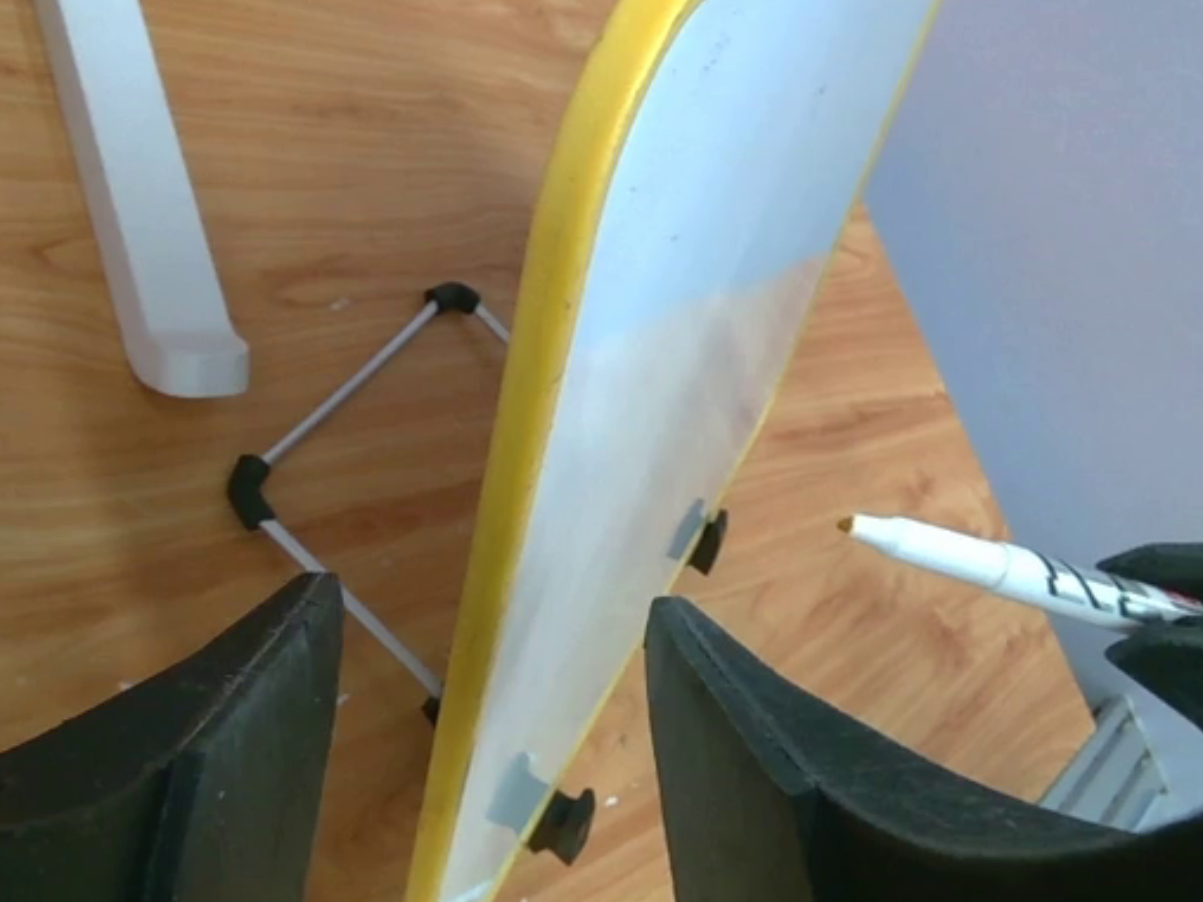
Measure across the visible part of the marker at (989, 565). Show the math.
Actual span ≈ 6.3 cm
Opposite edges: (839, 521), (1171, 619)
Span in the image = √((1171 - 839)² + (619 - 521)²) = 346 px
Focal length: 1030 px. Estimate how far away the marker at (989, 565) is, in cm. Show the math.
Depth = focal length × actual span / span in the image = 1030 × 6.3 / 346 = 18.8 cm
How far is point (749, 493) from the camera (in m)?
0.530
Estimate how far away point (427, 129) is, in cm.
46.1
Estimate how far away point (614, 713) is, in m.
0.409
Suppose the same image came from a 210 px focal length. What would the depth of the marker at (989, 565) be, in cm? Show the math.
Depth = focal length × actual span / span in the image = 210 × 6.3 / 346 = 3.8 cm
